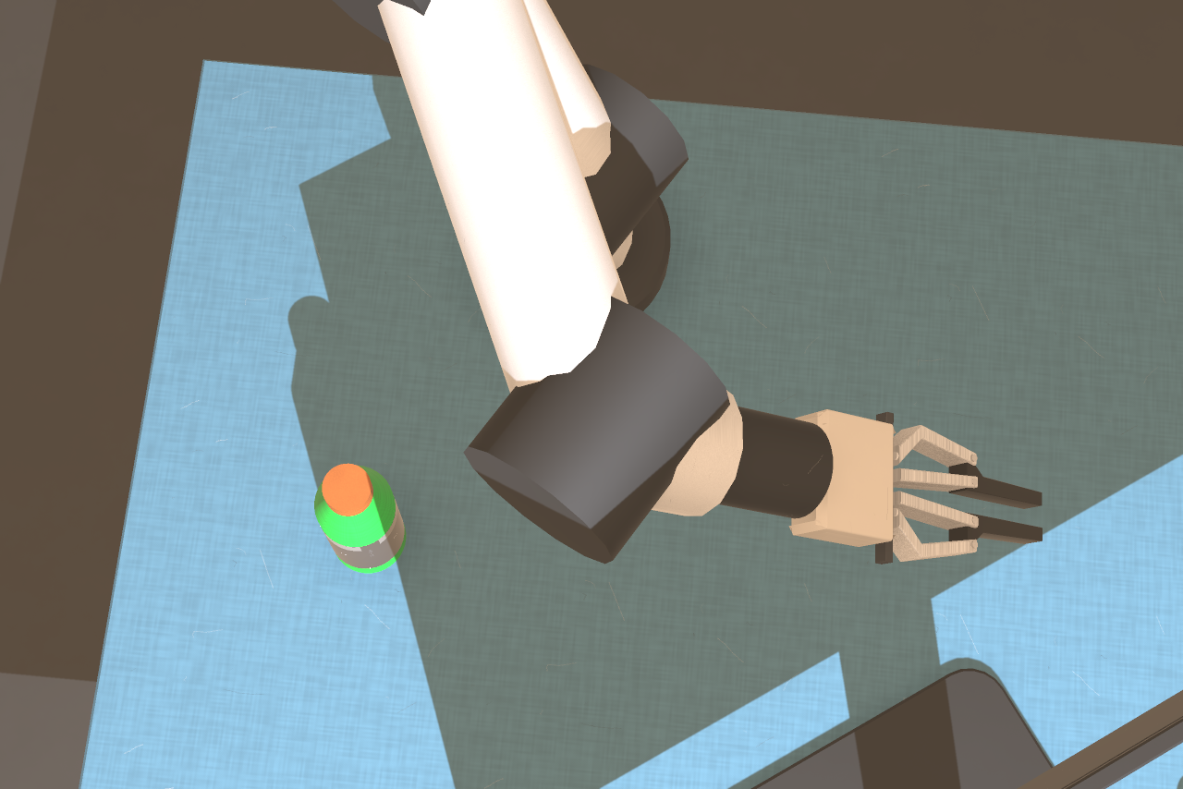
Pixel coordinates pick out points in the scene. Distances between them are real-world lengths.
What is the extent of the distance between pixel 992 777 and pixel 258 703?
0.480 meters

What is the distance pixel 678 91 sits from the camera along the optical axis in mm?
2181

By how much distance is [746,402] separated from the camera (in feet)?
4.306

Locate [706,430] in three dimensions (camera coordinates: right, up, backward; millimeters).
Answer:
(62, -20, -1016)

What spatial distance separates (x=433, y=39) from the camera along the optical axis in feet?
3.289

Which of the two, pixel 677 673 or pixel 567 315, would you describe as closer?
pixel 567 315

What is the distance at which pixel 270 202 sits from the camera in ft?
4.441

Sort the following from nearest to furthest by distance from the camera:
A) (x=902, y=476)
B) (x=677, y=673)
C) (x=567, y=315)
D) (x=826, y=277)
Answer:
(x=567, y=315), (x=902, y=476), (x=677, y=673), (x=826, y=277)

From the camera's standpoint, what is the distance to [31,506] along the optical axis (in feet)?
6.653

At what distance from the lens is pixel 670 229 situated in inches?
53.16

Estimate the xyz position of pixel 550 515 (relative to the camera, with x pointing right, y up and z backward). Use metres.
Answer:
(-0.022, -0.065, -1.009)

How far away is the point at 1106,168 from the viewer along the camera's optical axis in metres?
1.367

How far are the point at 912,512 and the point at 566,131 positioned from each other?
319 millimetres

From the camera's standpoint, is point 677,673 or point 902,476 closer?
point 902,476

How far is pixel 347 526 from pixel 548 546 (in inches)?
6.44

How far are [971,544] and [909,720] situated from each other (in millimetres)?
151

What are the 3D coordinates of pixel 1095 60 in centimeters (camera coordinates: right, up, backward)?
(58.3, 38.7, -219.7)

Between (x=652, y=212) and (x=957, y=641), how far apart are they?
358 mm

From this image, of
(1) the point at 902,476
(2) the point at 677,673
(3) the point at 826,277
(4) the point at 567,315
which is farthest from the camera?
(3) the point at 826,277

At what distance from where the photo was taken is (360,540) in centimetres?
118.5

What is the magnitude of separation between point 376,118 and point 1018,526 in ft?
1.778

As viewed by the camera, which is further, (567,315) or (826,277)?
(826,277)

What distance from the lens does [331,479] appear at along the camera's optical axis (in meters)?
1.156
